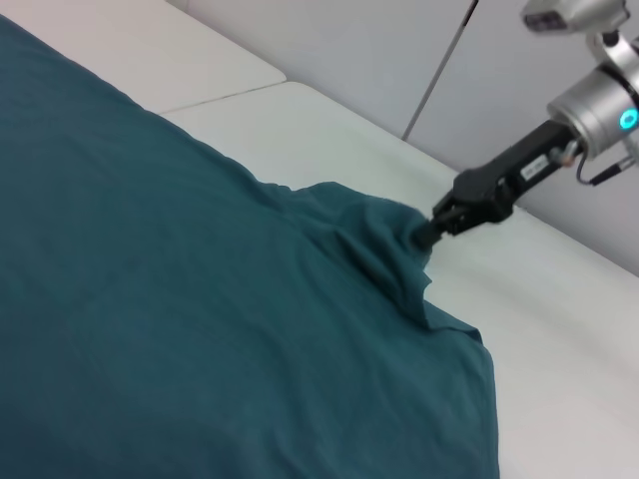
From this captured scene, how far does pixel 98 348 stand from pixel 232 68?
0.52 metres

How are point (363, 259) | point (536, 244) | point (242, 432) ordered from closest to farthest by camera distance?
point (242, 432) < point (363, 259) < point (536, 244)

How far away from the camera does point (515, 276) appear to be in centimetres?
61.6

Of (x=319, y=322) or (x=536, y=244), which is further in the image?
(x=536, y=244)

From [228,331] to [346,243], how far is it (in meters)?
0.15

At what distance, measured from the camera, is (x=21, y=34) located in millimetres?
618

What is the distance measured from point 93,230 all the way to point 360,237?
21.4 cm

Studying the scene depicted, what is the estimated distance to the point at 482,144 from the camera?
0.76 metres

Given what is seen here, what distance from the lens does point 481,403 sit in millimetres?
430

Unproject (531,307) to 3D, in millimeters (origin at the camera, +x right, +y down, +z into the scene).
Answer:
(206, 62, 576)

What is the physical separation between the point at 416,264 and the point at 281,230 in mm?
116

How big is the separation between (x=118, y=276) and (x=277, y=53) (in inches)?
21.27

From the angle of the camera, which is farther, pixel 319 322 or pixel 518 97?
pixel 518 97

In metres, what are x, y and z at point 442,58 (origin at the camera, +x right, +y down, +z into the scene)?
(0.157, -0.223, 0.742)

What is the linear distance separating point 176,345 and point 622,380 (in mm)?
392

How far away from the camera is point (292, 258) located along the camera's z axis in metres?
0.48

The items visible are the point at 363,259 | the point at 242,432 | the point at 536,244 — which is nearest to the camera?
the point at 242,432

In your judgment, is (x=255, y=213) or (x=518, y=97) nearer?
(x=255, y=213)

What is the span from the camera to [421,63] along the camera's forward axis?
0.76 meters

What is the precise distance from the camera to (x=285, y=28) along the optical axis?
2.707 feet

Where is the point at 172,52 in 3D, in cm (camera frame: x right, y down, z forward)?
(-17.1, -23.1, 74.5)

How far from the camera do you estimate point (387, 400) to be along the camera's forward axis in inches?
15.54

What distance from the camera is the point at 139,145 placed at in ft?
1.75
